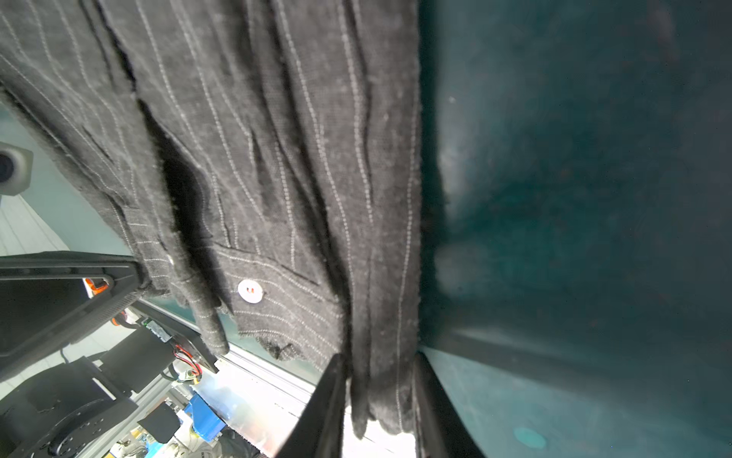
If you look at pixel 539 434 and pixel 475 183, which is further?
pixel 539 434

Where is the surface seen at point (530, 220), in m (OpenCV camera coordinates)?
(0.038, -0.001, 0.060)

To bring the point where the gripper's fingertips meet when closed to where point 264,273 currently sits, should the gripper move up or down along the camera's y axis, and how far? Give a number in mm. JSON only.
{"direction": "up", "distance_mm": 31}

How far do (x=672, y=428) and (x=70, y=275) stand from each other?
28.6 cm

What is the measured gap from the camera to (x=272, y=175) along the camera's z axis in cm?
7.3

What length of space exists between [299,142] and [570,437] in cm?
13.0

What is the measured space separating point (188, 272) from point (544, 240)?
13.7cm

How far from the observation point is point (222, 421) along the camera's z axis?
701mm

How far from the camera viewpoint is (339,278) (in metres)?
0.085

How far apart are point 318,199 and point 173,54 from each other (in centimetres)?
5.0

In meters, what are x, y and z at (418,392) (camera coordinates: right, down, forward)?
(0.015, 0.049, 0.079)

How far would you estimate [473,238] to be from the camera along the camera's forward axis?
7.0 centimetres

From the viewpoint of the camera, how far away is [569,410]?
0.085 metres

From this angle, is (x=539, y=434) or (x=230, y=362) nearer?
(x=539, y=434)

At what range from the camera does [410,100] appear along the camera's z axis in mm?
52

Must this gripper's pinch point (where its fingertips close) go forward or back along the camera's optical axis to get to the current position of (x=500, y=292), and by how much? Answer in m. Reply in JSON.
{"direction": "back", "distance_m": 0.020}

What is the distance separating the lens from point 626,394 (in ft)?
0.234

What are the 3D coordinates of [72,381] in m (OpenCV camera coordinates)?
(-0.308, 0.153, 0.266)

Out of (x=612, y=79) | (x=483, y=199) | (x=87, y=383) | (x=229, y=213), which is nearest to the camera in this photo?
(x=612, y=79)

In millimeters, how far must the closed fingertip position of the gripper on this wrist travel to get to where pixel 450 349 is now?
33

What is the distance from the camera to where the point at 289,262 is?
90 millimetres

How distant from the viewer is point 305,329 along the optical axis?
4.22 inches

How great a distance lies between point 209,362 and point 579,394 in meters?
0.384

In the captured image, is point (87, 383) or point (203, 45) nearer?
point (203, 45)

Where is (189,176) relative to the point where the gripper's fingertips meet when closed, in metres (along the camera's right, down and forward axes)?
(-0.066, -0.067, 0.001)

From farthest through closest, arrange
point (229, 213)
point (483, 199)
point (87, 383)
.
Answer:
point (87, 383)
point (229, 213)
point (483, 199)

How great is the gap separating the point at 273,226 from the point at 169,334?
0.374 metres
